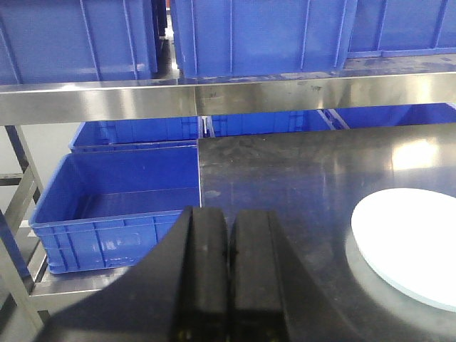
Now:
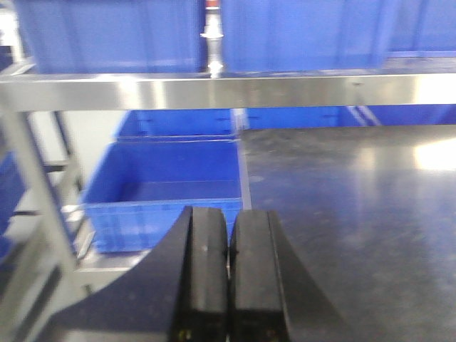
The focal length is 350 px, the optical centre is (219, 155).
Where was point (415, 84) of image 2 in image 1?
[377, 86]
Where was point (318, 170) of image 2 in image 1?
[281, 181]
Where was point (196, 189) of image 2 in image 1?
[161, 199]
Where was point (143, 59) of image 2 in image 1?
[90, 65]
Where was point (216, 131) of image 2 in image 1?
[182, 136]
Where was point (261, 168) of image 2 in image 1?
[221, 181]
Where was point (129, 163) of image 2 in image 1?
[88, 174]
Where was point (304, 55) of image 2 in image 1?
[264, 59]
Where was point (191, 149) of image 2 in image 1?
[154, 157]
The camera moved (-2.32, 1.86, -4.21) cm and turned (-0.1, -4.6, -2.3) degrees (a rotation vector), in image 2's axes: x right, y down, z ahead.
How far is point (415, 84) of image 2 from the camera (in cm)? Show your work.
Same point in image 1: (377, 86)
Lens distortion: small
Corrected for the turn = (377, 86) rotated by (0.1, 4.6, 2.3) degrees = (415, 90)
Parallax in y = 90 - 84 = 6 px, too small to triangulate
Estimated depth ≈ 64.3 cm
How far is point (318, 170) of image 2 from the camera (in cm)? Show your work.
Same point in image 1: (281, 181)
Lens distortion: small
Corrected for the turn = (281, 181) rotated by (0.1, 4.6, 2.3) degrees = (309, 184)
Parallax in y = 184 - 170 = 14 px
Pixels from centre = 184 - 155 = 29 px
Depth = (focal length · move down - pixels from centre · move ahead) / parallax = (350 · 1.86 - 29 · (-4.21)) / 14 = (651 - (-122.09)) / 14 = 773.09 / 14 = 55.2 cm
